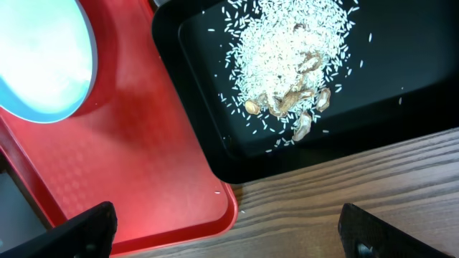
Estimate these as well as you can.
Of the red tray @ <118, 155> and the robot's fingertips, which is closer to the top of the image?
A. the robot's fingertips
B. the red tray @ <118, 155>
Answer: B
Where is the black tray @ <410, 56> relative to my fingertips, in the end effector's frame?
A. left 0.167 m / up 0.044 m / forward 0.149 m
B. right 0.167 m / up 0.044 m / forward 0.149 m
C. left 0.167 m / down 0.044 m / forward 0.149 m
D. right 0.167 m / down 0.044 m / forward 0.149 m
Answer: B
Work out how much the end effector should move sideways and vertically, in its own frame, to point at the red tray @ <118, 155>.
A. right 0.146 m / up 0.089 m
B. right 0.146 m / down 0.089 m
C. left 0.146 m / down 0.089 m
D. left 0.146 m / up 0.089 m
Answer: C
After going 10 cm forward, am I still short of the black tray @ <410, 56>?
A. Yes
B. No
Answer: A
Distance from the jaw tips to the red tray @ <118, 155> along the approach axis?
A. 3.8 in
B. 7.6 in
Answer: B
